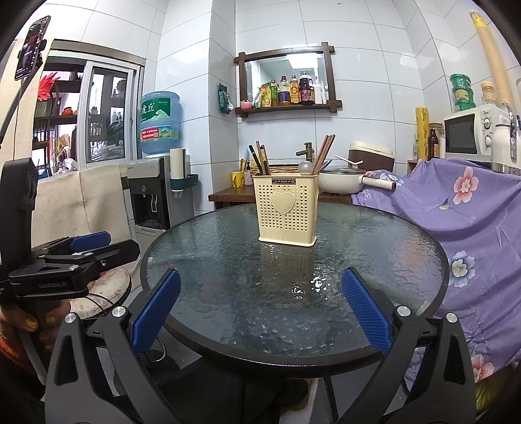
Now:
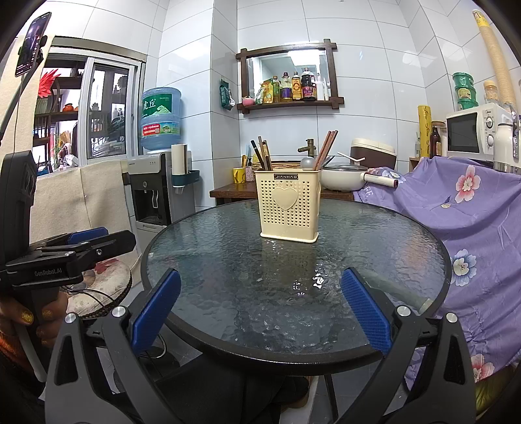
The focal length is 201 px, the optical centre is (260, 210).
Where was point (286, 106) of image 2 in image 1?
[284, 109]
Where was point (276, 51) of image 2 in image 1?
[274, 55]
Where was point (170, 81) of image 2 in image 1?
[169, 85]
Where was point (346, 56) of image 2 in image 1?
[344, 59]
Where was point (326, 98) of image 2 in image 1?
[323, 102]
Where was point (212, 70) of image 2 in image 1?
[210, 74]
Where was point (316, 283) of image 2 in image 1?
[314, 286]
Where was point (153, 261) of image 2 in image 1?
[153, 265]
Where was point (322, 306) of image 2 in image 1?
[319, 310]
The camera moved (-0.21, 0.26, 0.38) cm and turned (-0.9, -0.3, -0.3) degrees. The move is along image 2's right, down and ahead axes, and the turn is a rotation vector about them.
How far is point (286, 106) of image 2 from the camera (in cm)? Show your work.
Match in image 1: (284, 109)
Lens distortion: too large to triangulate
Depth ≈ 127.6 cm
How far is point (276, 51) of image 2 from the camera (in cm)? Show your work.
Match in image 1: (274, 55)
Lens distortion: too large to triangulate
Depth ≈ 116.7 cm
